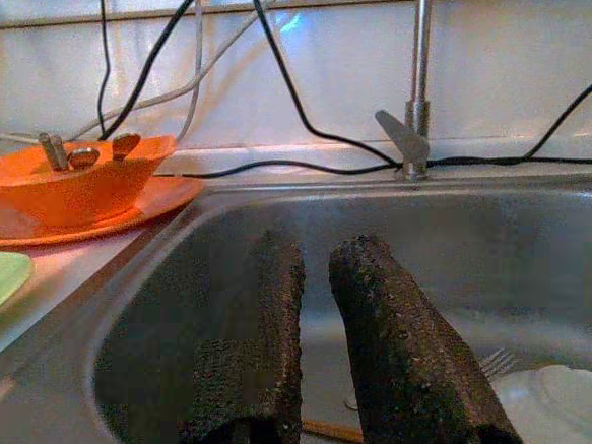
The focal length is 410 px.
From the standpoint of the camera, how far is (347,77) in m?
0.503

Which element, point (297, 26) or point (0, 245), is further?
point (297, 26)

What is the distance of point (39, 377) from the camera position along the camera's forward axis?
17.5 cm

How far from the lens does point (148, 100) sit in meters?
0.489

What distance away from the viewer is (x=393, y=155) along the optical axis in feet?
1.689

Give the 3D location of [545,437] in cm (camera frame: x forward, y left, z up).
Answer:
(30.6, -18.6, -16.1)

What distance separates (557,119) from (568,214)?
13.8 centimetres

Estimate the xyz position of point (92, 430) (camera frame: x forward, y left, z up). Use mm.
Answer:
(148, 75, -77)

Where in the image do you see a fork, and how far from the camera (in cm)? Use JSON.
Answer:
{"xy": [494, 362], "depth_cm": 44.6}

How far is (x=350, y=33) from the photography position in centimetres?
48.5

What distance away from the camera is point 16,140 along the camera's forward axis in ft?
1.781

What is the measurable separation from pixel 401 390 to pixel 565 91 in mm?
570

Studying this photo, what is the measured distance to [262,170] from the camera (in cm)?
54.0

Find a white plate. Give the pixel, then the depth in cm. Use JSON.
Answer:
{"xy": [560, 397], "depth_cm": 32.9}

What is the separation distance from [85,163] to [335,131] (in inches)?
12.22

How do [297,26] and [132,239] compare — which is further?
[297,26]

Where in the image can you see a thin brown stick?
(325, 431)

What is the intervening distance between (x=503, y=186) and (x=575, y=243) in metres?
0.094

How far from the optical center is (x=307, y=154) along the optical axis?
1.738ft

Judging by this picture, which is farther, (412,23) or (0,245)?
(412,23)
